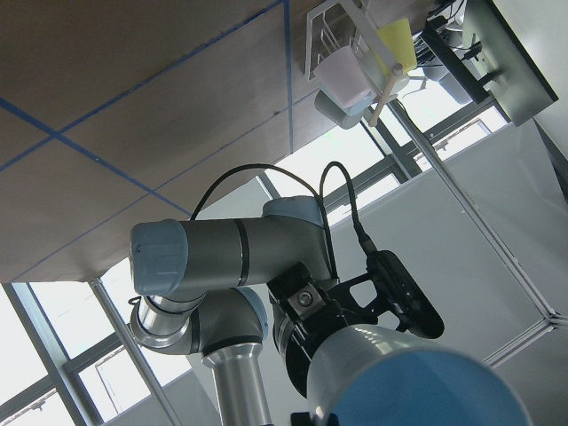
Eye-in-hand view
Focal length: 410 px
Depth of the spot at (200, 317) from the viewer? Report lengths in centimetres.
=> roughly 63.3 cm
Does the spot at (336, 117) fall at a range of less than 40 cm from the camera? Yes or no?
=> no
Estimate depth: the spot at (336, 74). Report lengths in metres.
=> roughly 0.691 m
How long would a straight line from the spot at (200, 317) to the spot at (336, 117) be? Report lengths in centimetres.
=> roughly 45.7 cm
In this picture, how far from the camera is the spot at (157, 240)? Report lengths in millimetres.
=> roughly 405 mm
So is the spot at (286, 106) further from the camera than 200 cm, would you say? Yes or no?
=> no
